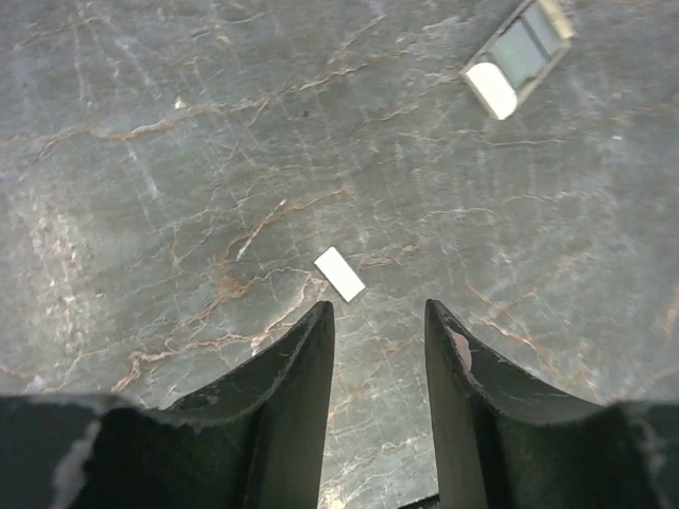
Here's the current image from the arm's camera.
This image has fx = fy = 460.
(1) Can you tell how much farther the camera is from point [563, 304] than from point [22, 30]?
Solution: Estimated 9.4 centimeters.
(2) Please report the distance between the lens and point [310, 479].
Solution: It's about 10.2 centimeters away.
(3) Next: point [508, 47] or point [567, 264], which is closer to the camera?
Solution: Point [508, 47].
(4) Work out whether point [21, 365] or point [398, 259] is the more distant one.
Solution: Point [398, 259] is further.
